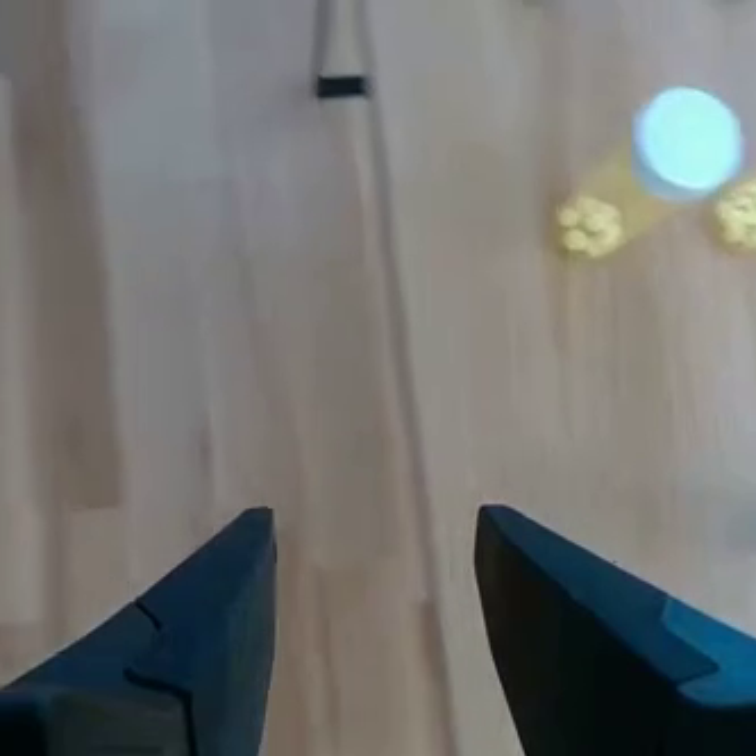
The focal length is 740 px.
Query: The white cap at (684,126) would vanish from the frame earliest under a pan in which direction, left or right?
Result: Left.
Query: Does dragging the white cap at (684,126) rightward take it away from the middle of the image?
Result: Yes.
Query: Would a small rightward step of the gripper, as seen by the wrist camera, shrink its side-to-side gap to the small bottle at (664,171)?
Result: Yes.
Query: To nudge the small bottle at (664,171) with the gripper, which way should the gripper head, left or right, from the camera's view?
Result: Right.
